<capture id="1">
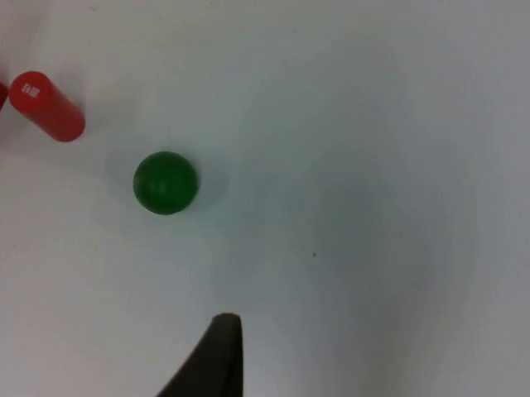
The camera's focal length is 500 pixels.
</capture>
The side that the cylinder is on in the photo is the left.
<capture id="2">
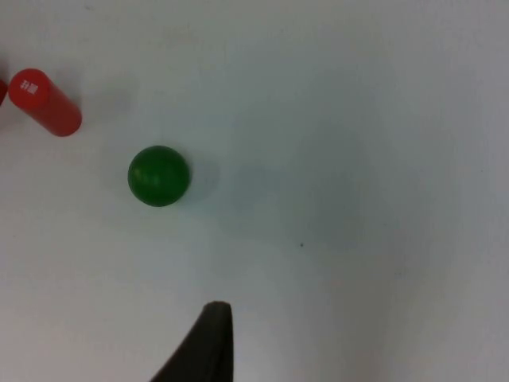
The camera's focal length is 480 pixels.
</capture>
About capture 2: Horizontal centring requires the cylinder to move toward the right.
